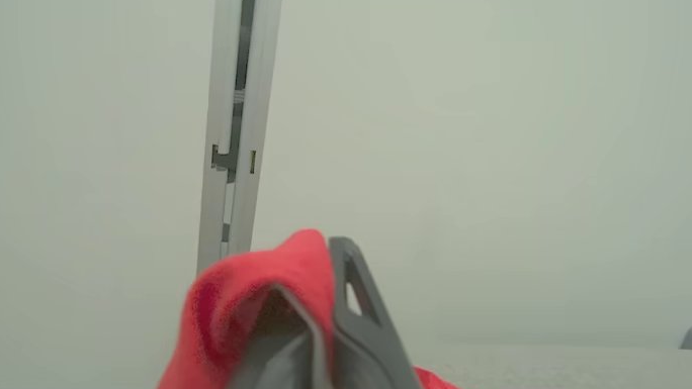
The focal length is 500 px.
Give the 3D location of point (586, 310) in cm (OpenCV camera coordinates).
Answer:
(44.3, 21.7, 94.8)

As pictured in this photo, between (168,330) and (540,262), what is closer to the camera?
(168,330)

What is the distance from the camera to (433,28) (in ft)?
2.398

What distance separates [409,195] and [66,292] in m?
0.544

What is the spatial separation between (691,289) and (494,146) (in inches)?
21.22

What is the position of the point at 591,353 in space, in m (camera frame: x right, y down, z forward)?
(0.282, 0.184, 0.589)

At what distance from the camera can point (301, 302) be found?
0.082 metres

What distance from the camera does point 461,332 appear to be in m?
0.895

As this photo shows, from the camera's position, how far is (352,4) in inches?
27.32

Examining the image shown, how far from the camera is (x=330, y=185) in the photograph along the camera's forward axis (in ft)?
2.490

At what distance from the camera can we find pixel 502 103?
2.587ft

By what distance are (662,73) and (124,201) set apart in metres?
0.866

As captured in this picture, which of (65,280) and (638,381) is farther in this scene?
(65,280)

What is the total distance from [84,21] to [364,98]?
391 millimetres

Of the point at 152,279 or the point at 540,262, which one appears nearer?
the point at 152,279

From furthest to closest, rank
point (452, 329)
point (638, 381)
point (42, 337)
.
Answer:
1. point (452, 329)
2. point (42, 337)
3. point (638, 381)

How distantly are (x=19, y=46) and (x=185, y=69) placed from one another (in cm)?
20.9

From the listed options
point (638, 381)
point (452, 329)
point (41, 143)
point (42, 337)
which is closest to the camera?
point (638, 381)

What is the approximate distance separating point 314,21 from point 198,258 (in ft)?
1.265

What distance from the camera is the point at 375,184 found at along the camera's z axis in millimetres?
777

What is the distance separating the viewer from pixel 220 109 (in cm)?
69.3

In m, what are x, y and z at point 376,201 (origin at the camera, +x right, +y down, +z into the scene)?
(0.047, 0.012, 0.785)

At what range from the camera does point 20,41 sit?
0.600 m
